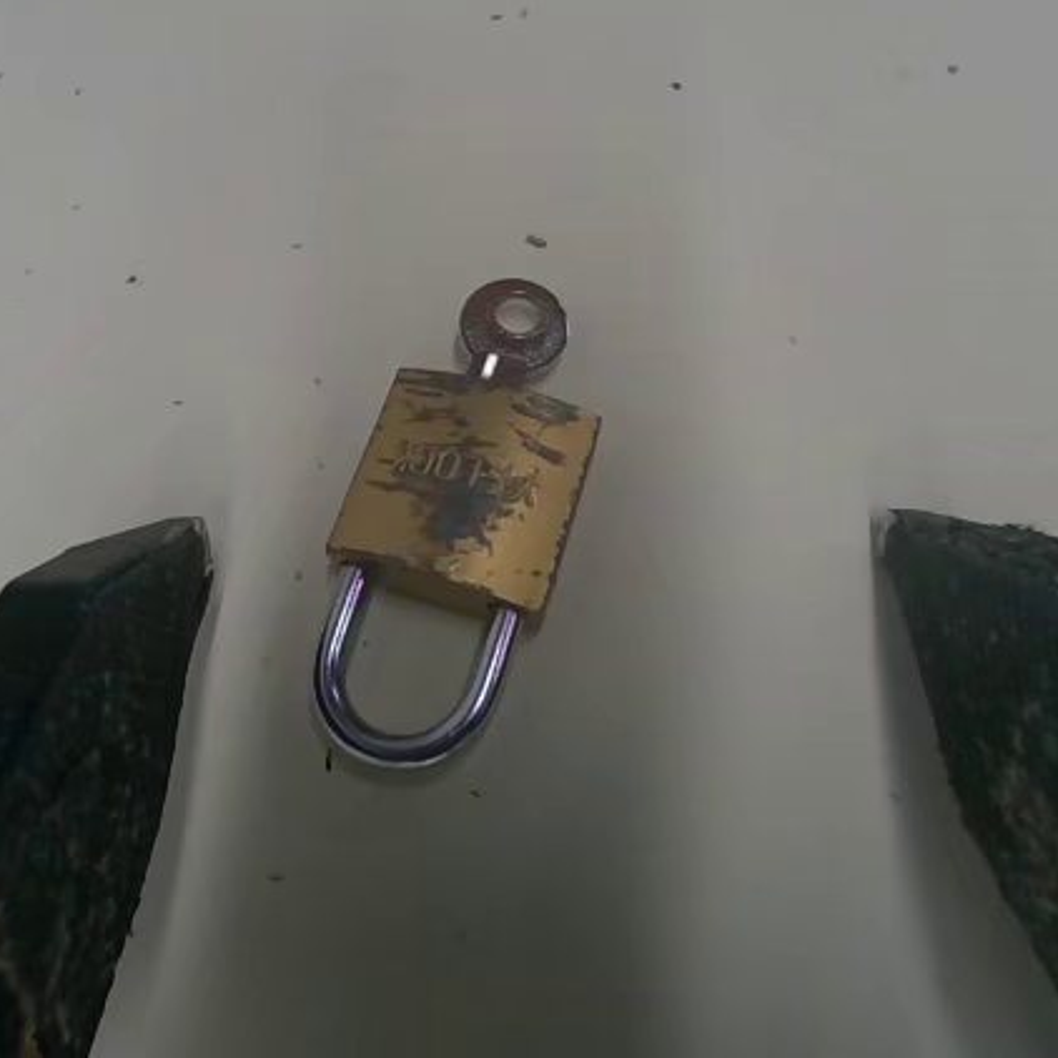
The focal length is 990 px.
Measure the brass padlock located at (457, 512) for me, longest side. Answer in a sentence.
The estimate for the length of the brass padlock located at (457, 512) is 5.7 centimetres.

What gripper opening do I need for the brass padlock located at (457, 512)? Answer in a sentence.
Edge to edge, the brass padlock located at (457, 512) spans 2.3 centimetres.

